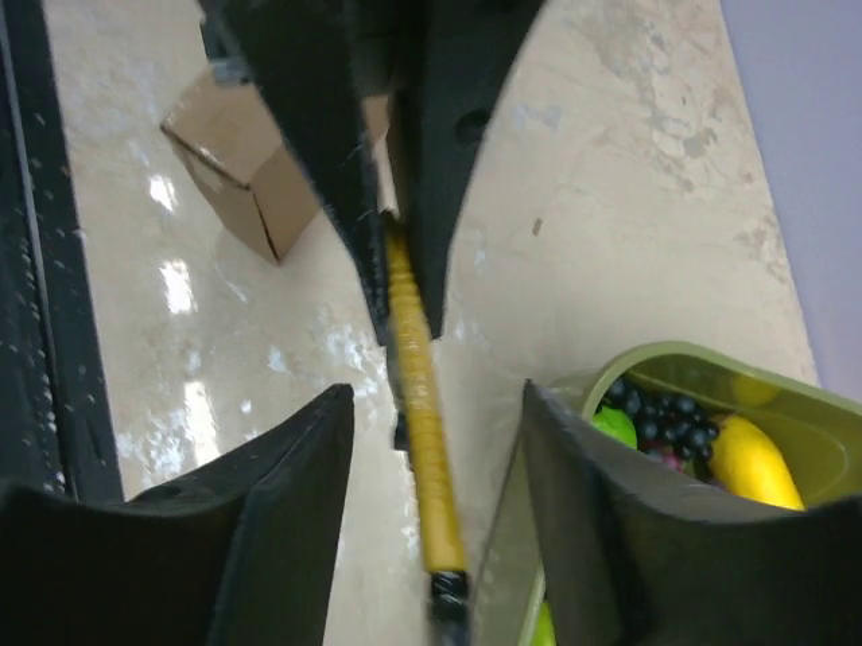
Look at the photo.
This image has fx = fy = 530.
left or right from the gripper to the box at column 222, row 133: left
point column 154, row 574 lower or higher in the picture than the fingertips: lower
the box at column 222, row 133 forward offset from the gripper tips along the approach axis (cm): 19.7
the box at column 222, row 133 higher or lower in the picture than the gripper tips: higher
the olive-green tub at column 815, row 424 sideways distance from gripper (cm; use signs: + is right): 30.7
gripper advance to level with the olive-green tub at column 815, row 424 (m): 0.134
